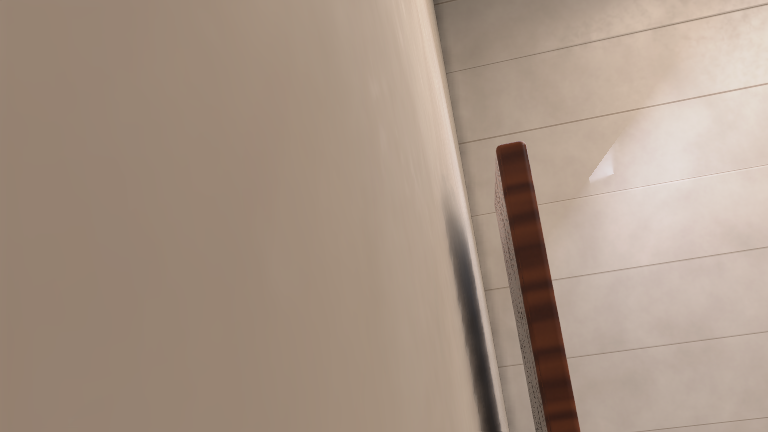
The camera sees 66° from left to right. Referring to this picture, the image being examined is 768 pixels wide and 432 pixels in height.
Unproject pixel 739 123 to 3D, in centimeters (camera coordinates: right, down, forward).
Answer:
(133.7, -34.8, 224.2)

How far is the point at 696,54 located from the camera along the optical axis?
228.9cm

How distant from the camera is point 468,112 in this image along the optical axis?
2.429 meters

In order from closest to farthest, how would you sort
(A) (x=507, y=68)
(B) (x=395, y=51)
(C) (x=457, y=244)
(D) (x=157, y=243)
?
(D) (x=157, y=243)
(B) (x=395, y=51)
(C) (x=457, y=244)
(A) (x=507, y=68)

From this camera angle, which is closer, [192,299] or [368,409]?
[192,299]

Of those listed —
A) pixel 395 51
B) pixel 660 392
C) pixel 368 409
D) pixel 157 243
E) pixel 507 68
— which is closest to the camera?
pixel 157 243

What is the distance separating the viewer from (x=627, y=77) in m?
2.328

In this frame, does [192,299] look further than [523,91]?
No

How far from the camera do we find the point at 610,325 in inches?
89.25

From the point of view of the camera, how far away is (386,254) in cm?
29.7

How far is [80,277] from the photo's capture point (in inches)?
2.94

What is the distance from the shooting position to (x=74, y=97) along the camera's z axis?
0.080 m

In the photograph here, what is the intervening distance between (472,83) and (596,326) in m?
1.075

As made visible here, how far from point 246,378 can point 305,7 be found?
150mm

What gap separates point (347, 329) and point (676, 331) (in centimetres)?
234.0

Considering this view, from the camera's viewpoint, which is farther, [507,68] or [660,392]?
[507,68]

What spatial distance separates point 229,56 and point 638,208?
237.1 centimetres

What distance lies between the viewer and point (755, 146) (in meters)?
2.226

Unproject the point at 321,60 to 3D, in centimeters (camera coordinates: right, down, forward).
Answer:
(-2.4, -6.0, 23.0)

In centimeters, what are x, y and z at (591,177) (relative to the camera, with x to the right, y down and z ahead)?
(80.8, -15.0, 232.3)

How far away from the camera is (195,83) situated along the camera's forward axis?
117 millimetres

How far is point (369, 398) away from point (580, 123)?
2313 millimetres

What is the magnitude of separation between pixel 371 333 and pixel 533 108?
7.496 ft
